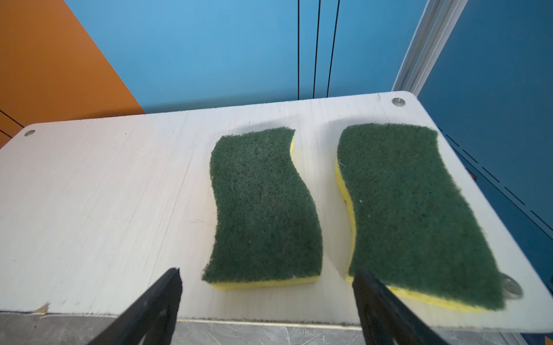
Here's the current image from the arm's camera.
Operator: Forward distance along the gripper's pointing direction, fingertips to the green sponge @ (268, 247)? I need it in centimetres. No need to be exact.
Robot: around 2 centimetres
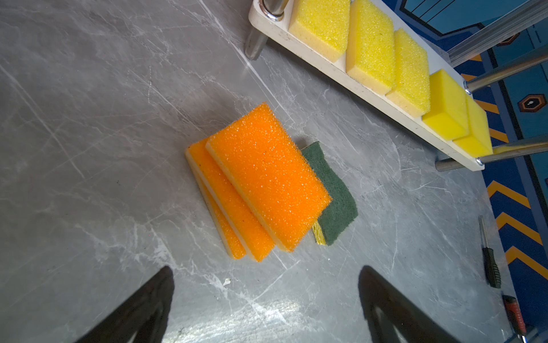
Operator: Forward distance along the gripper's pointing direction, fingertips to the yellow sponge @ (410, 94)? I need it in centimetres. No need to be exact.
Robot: around 22 centimetres
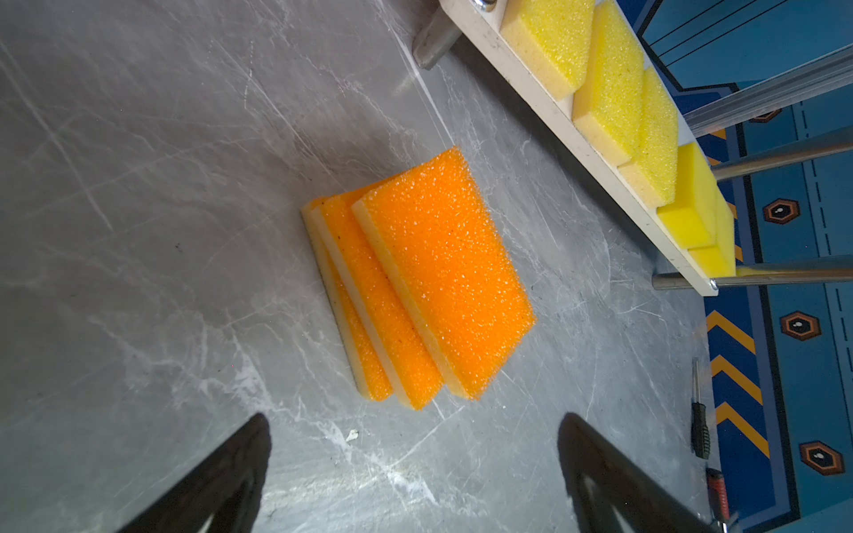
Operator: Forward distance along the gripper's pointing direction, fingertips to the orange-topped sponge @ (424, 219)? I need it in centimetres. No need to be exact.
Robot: around 8 centimetres
